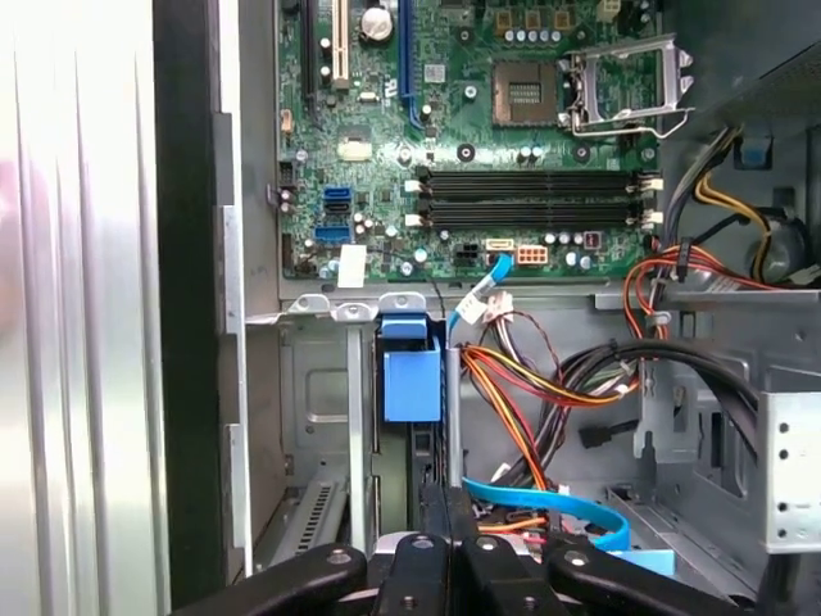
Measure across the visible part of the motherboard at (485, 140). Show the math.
True size ≈ 24.6 cm
Edges: (279, 140), (657, 140)
Size in the image = 657 - 279 = 378 px
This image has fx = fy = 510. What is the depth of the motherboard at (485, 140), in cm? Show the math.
Distance = focal length * true size / size in the image = 510 * 24.6 / 378 = 33.2 cm
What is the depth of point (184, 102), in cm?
16.9
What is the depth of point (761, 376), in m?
0.238
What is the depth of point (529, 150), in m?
0.322
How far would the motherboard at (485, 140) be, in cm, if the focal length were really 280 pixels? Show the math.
Distance = focal length * true size / size in the image = 280 * 24.6 / 378 = 18.2 cm
